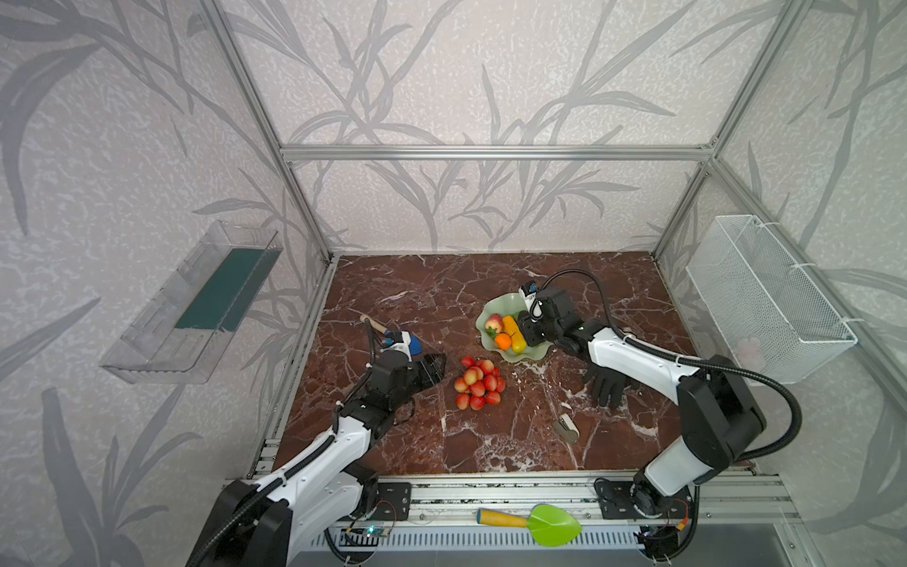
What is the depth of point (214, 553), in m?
0.41
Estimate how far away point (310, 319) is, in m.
1.10
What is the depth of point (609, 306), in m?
1.10
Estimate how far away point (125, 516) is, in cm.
56.6
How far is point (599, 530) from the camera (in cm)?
72.8
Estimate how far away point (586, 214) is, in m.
1.17
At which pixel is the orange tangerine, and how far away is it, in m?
(502, 340), 0.975 m
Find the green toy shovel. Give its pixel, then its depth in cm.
(549, 525), 72.5 cm
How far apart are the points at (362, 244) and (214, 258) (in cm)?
52.3
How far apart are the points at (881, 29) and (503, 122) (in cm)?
69.9
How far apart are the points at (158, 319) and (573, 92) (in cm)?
100.4
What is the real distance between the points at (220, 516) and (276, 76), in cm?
88.7
